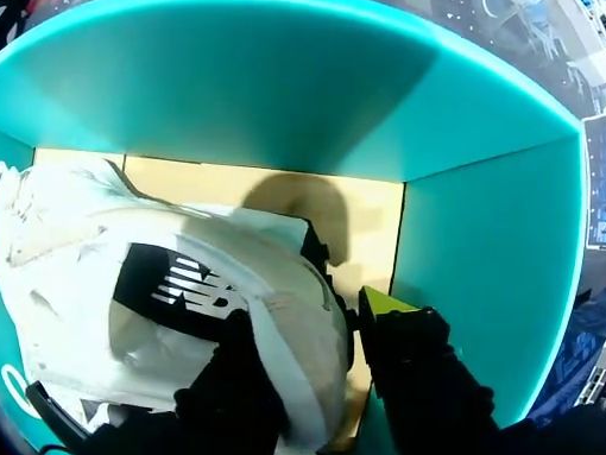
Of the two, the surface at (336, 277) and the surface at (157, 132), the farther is the surface at (336, 277).
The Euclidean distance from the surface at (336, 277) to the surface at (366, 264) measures 23 mm.
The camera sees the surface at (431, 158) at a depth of 101 mm.
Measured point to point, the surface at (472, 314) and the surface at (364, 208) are 102 mm apart.
